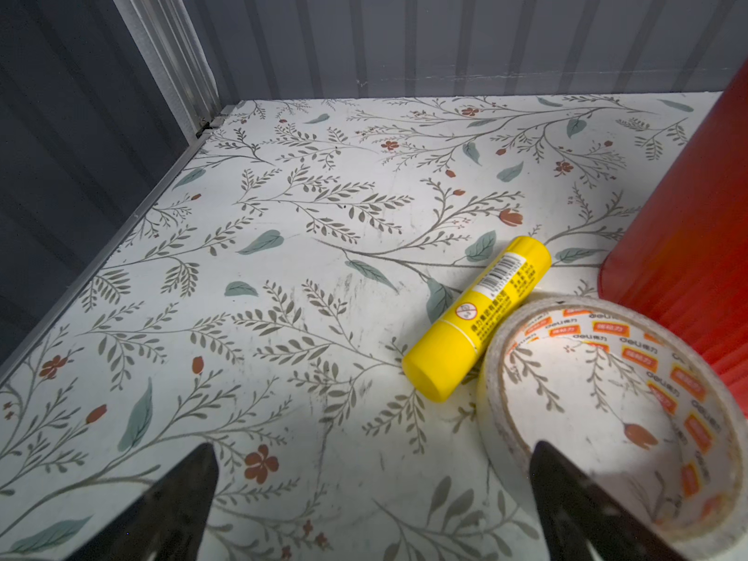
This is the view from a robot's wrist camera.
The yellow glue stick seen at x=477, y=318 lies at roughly 14.6 cm from the camera.
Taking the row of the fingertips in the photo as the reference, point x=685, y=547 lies below it.
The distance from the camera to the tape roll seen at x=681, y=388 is 13.1 cm.
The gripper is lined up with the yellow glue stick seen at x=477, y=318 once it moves 4.9 cm to the right and 0.8 cm up.
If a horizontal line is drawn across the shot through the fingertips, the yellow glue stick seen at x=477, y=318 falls above it.
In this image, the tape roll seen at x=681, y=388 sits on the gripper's right.
